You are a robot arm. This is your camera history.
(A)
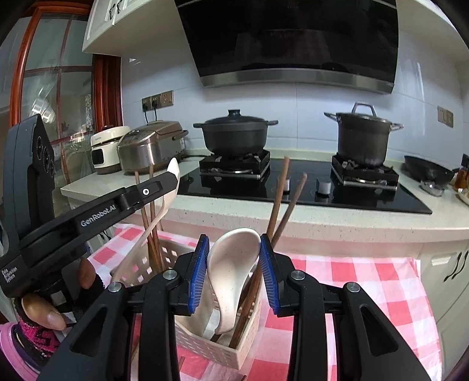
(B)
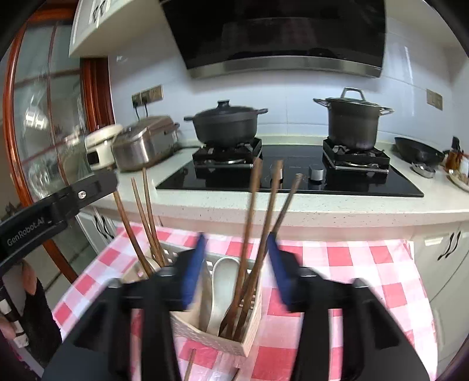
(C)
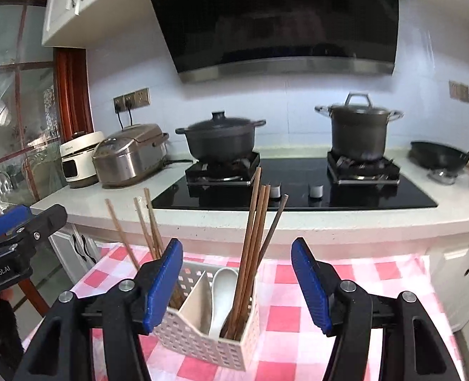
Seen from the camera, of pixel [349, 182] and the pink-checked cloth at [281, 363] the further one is pixel [349, 182].
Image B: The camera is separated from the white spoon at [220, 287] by 184 mm.
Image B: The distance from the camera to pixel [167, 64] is 776 mm.
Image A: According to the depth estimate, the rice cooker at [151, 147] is 701 mm from the camera.
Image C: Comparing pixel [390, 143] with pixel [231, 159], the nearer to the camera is pixel [231, 159].
